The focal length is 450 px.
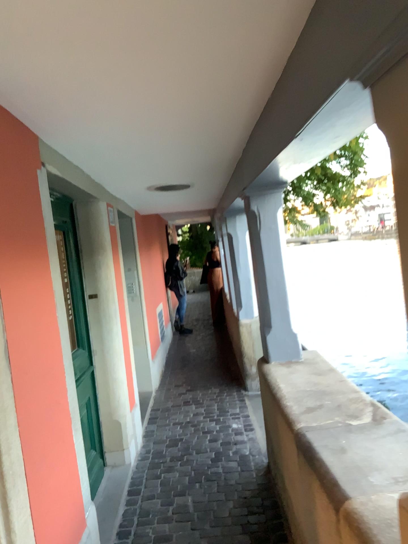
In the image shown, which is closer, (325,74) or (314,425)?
(325,74)

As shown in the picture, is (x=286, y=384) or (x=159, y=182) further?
(x=159, y=182)

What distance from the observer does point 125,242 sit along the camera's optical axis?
4301 mm

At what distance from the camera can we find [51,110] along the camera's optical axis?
170cm

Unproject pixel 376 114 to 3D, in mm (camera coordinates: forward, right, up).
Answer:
(962, 367, 321)

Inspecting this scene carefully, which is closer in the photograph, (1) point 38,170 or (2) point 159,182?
(1) point 38,170

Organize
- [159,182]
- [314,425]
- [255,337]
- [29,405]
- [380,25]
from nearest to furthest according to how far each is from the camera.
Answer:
[380,25] < [29,405] < [314,425] < [159,182] < [255,337]

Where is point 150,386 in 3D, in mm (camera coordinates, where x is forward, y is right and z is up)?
(4871, -560, -1297)

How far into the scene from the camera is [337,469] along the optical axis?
1.47m

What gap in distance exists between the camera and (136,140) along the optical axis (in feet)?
7.34

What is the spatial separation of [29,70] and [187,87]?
1.76 feet

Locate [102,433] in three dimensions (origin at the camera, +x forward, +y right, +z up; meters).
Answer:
(3.21, -0.71, -1.18)

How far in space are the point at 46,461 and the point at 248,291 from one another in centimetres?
314

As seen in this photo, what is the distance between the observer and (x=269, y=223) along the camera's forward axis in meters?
2.88

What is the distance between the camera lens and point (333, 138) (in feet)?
5.30

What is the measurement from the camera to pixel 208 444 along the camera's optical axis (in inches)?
139

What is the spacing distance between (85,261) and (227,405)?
2063mm

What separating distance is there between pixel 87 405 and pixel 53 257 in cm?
119

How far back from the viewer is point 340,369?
256 cm

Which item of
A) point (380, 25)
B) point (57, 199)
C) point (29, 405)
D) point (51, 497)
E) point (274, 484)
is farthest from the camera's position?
point (274, 484)

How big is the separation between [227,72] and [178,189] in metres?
2.30

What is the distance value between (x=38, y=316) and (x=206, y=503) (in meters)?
1.69

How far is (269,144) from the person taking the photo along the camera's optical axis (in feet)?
6.23
